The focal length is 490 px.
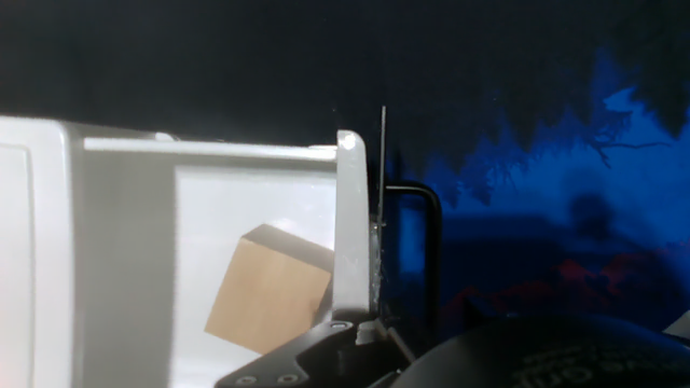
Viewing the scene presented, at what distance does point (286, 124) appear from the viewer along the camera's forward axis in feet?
1.26

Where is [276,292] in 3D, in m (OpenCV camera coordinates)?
(-0.036, 0.047, 0.236)

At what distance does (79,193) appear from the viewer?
0.20 metres

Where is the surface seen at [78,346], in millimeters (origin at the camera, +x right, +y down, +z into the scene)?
(-115, 63, 205)

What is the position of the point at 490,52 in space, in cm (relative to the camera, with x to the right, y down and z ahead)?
(10.5, -10.9, 37.0)

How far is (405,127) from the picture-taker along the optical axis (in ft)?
1.24

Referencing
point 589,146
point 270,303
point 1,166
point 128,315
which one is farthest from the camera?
point 589,146

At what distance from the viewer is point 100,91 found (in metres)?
0.39

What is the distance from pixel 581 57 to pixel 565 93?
0.093 ft

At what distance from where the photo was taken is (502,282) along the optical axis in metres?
0.38

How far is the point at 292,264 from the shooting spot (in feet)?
0.77

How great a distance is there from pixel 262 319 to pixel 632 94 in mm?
315

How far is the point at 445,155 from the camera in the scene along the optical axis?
37.7cm

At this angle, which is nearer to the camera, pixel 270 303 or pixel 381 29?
pixel 270 303

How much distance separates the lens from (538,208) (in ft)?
1.23

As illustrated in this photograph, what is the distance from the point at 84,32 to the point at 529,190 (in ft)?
1.21

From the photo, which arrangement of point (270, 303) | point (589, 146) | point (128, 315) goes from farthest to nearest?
1. point (589, 146)
2. point (128, 315)
3. point (270, 303)

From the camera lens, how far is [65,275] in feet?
0.65

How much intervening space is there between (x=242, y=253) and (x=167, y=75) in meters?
0.21

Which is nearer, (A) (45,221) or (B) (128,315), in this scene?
(A) (45,221)

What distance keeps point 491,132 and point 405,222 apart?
0.313ft

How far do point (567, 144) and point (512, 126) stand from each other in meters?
0.04

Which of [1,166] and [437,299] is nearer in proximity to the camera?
[1,166]
